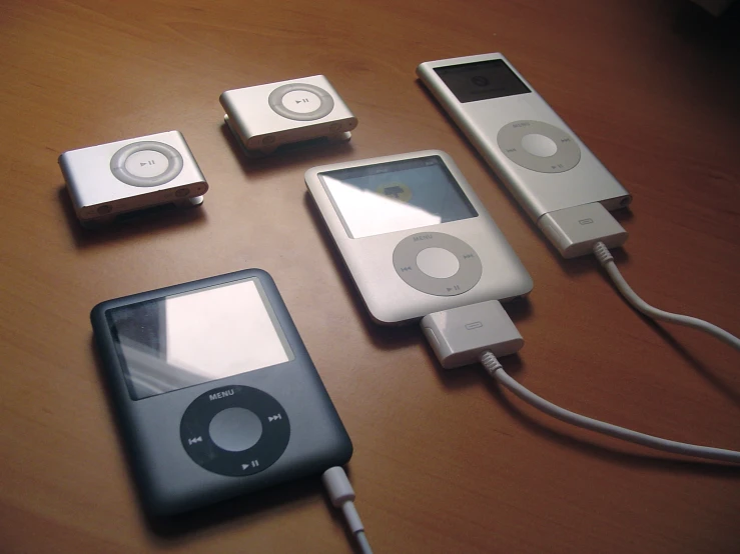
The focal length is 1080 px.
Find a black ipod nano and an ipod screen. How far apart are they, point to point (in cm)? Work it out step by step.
Black ipod nano: at (214, 391), depth ≈ 28.4 cm
Ipod screen: at (196, 338), depth ≈ 29.5 cm
Gap in the image plane ≈ 1.5 cm
Depth gap = 29.5 - 28.4 = 1.1 cm
Total distance = √(gap in the image plane² + depth gap²) = √(1.5² + 1.1²) = 1.9 cm
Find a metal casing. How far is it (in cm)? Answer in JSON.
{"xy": [168, 409], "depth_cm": 27.8}
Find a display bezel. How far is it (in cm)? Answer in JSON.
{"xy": [180, 294], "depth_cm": 30.4}
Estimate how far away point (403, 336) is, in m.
0.313
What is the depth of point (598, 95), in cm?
42.3
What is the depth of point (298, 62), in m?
0.405
